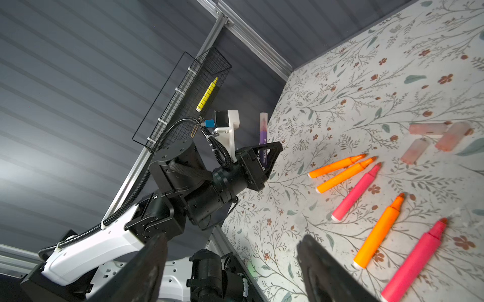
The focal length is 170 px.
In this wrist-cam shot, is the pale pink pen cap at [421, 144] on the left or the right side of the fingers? right
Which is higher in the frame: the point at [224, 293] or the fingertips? the fingertips
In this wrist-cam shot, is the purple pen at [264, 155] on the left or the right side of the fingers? right
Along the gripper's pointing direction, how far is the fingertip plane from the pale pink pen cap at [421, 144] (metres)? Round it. 0.16
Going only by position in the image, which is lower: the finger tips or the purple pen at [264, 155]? the finger tips
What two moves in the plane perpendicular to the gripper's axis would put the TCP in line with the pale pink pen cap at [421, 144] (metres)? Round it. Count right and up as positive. (0.28, -0.02)
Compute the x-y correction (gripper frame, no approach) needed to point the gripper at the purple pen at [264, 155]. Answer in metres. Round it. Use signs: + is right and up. (0.06, -0.07)
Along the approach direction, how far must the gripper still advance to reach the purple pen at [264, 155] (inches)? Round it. 9
